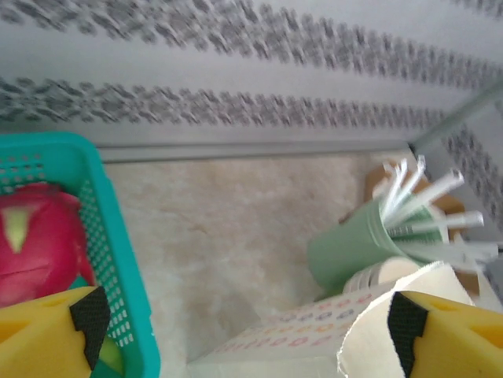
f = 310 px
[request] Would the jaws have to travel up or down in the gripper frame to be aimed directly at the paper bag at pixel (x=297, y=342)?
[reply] down
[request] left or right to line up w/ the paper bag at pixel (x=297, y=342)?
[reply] right
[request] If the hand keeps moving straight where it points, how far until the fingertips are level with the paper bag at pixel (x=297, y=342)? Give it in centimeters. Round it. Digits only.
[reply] 6
